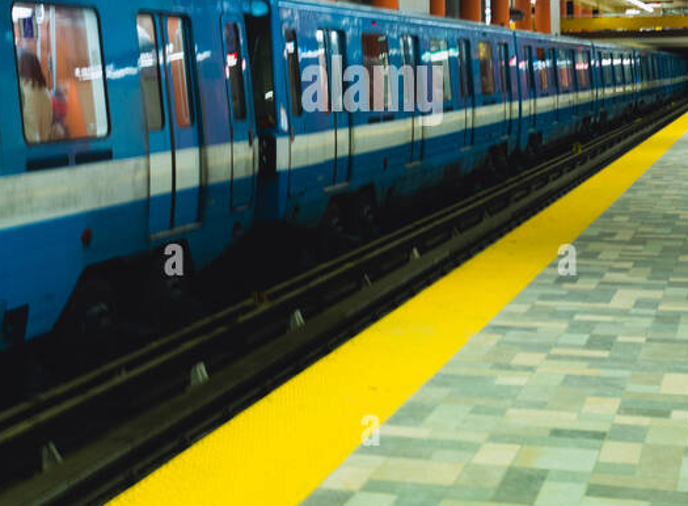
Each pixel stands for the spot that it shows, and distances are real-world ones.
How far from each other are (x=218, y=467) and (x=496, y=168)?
49.0 ft

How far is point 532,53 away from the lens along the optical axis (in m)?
21.9

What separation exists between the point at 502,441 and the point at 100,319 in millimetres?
3287

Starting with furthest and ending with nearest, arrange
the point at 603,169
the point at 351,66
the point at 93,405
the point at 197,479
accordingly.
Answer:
1. the point at 603,169
2. the point at 351,66
3. the point at 93,405
4. the point at 197,479

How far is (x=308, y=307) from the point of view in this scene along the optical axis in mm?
9214

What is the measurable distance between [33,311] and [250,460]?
216 cm

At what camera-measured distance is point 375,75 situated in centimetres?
1278

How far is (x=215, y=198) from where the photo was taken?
894 centimetres

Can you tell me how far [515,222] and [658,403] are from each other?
25.8ft

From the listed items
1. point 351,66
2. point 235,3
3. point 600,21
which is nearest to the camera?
point 235,3

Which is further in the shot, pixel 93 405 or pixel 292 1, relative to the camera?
pixel 292 1

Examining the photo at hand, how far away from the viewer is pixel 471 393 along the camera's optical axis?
610 cm

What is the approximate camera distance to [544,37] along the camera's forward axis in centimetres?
2347

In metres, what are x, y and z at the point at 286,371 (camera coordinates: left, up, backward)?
(0.35, -0.72, -7.22)

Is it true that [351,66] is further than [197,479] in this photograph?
Yes

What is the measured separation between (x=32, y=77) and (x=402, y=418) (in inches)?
114

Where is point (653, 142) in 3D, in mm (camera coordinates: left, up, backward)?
(-7207, 2584, -26771)

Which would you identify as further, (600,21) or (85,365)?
(600,21)

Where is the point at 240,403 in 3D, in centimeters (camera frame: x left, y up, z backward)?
(57, -82, -653)

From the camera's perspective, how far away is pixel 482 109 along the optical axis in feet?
58.1

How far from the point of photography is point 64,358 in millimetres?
7586

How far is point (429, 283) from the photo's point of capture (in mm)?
10187

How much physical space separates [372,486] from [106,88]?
145 inches
